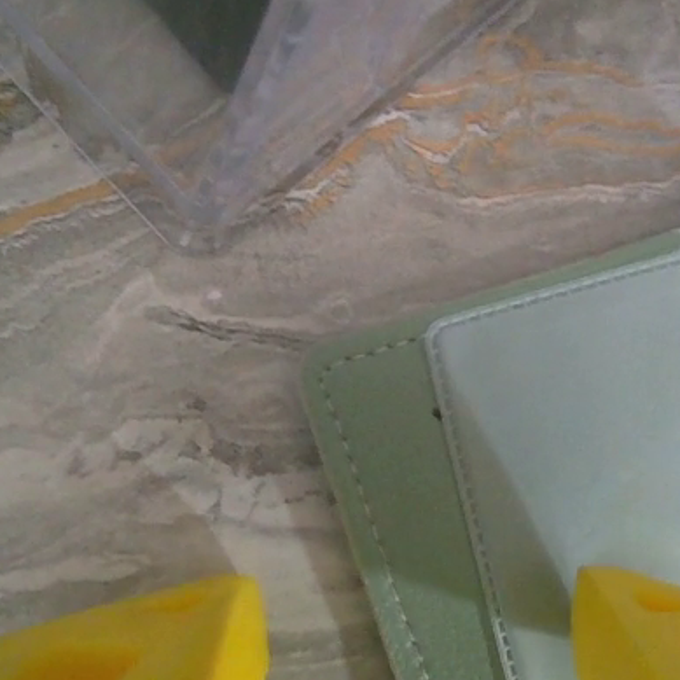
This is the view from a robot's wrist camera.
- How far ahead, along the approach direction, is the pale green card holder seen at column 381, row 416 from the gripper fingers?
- 1.3 cm
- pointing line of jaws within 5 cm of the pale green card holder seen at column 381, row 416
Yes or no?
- yes
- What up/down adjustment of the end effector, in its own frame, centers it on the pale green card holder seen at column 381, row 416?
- 2.2 cm up
